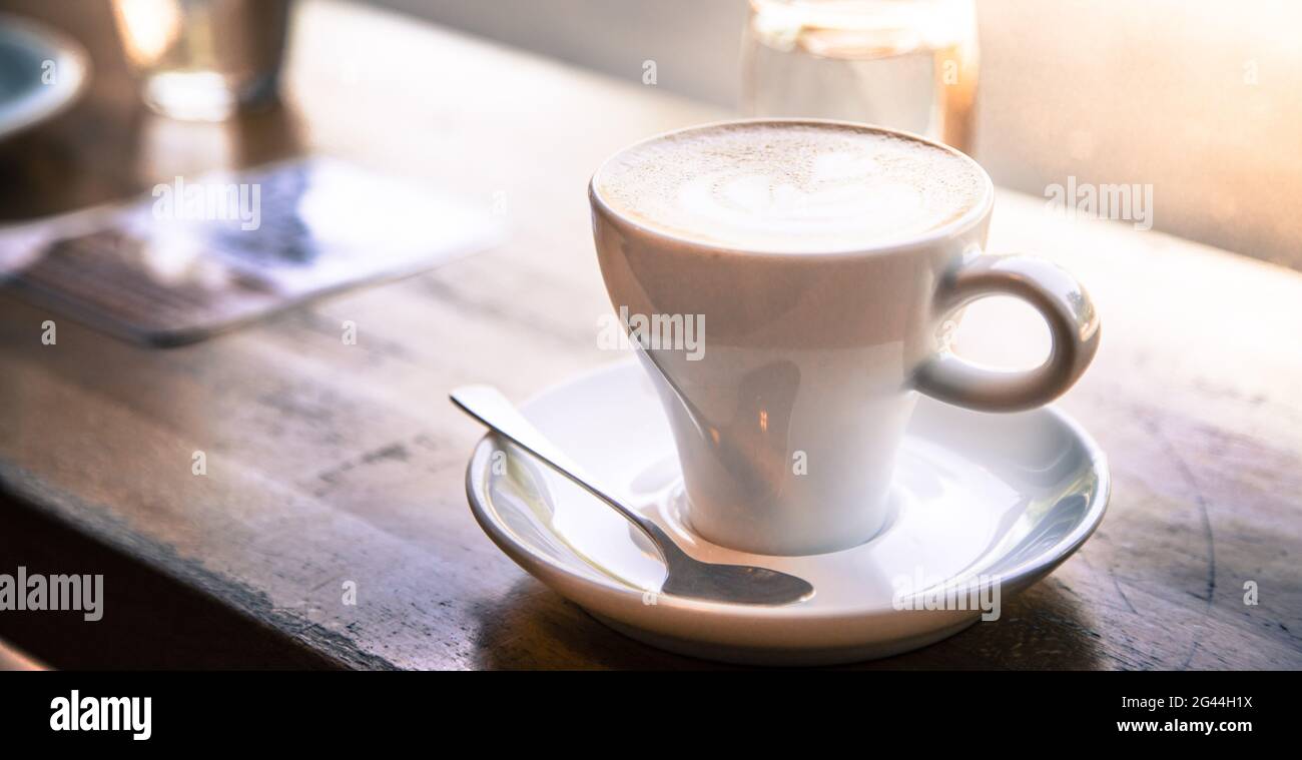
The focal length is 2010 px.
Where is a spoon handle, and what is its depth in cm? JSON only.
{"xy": [534, 443], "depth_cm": 48.9}
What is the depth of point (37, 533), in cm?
53.1
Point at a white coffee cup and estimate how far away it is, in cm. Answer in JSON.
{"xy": [819, 354], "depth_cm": 44.2}
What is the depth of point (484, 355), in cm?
61.9
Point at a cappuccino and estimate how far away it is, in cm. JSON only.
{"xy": [792, 187], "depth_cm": 46.9}
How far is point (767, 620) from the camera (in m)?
0.420
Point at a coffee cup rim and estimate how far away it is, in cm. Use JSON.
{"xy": [860, 250], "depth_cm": 42.9}
